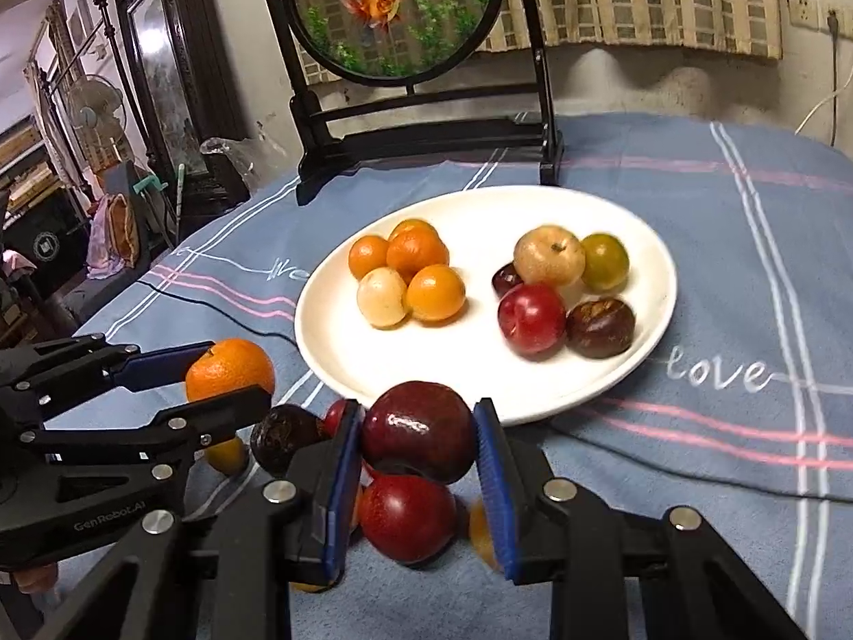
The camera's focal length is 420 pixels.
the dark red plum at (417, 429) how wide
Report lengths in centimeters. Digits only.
3
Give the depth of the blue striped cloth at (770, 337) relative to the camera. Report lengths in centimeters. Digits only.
19
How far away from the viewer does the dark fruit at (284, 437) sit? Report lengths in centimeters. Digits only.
21
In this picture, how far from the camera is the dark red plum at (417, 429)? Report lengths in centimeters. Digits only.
10
